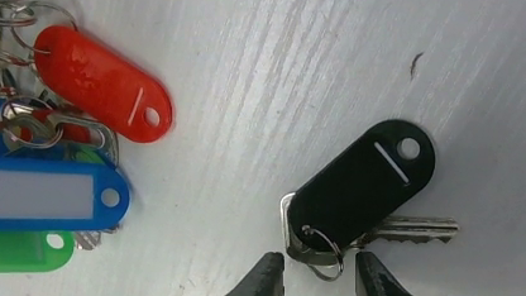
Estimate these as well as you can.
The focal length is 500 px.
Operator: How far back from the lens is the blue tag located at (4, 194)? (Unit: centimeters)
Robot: Around 14.2 cm.
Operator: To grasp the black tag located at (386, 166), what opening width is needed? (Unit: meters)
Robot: Around 0.021 m.
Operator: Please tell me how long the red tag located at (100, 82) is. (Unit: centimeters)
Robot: Around 4.8 cm.
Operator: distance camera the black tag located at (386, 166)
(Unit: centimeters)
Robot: Around 13.5 cm.
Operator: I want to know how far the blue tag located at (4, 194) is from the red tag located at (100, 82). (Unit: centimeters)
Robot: Around 4.3 cm.
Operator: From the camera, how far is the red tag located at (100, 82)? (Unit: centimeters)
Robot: Around 15.1 cm.
